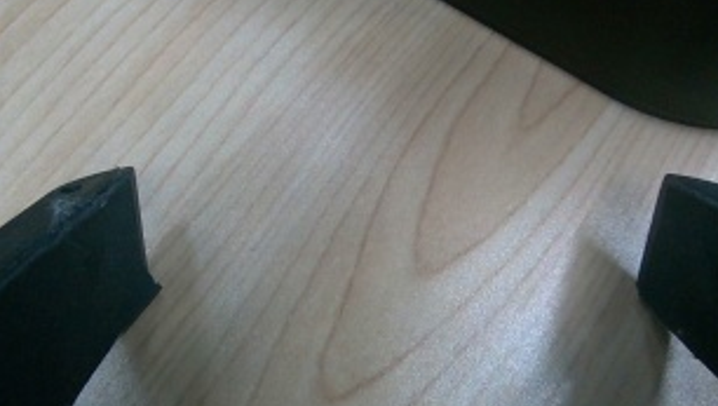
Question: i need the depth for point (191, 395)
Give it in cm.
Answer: 8.9

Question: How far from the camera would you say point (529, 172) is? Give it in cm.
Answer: 10.7

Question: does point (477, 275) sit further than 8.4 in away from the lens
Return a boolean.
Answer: False

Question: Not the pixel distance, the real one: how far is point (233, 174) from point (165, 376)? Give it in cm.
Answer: 4.0

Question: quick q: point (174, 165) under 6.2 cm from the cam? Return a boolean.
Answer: False

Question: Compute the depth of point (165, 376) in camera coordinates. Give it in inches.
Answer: 3.5

